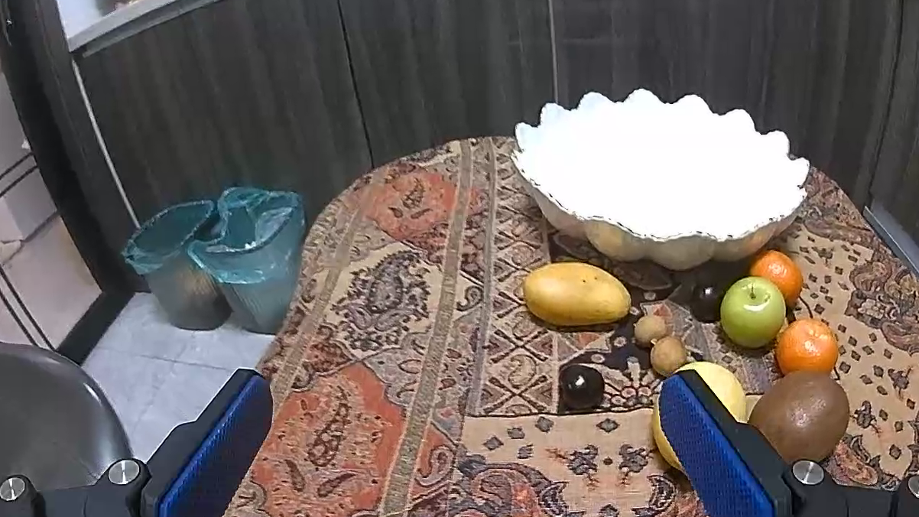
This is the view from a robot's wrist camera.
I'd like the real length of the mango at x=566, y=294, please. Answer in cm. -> approximately 7.6cm
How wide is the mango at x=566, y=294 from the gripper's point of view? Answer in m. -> approximately 0.045m
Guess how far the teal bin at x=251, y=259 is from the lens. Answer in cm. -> approximately 94.2cm
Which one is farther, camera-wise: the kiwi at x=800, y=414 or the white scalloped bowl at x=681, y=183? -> the white scalloped bowl
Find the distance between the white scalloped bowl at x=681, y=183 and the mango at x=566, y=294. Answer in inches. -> approximately 9.1in
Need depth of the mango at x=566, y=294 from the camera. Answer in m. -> approximately 0.316m
